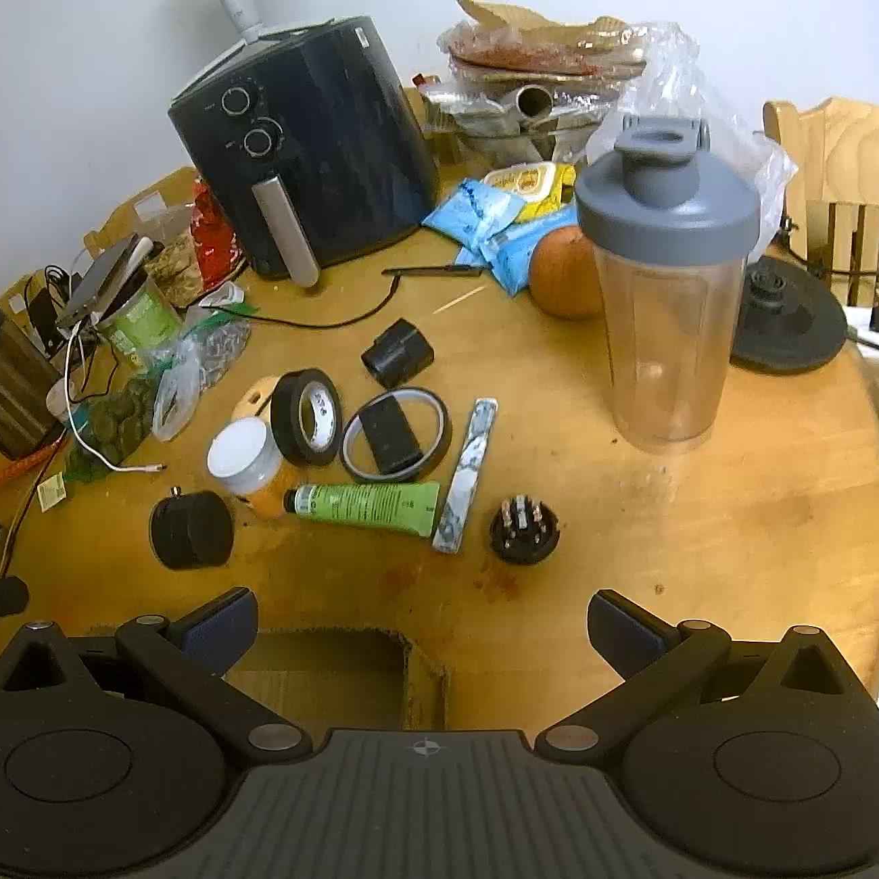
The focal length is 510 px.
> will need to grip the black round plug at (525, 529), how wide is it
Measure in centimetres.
Looks like 4cm.
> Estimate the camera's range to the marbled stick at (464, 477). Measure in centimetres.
That's 33cm.
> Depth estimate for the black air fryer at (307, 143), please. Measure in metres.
0.41m or so.
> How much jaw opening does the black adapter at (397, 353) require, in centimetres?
roughly 5cm
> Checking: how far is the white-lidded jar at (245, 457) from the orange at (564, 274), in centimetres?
Looks like 28cm.
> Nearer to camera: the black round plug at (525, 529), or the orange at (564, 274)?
That's the black round plug.
